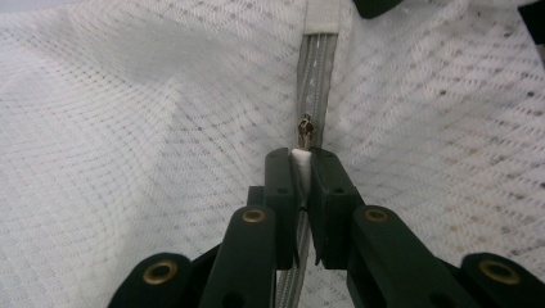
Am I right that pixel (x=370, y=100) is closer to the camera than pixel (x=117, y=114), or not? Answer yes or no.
yes
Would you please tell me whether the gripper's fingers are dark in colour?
Yes, they are.
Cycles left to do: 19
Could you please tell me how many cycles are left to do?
There are 19 cycles left to do.
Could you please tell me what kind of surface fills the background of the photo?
White mesh fabric
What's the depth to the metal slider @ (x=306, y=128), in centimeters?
11 cm
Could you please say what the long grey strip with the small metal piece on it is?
It is a zipper.
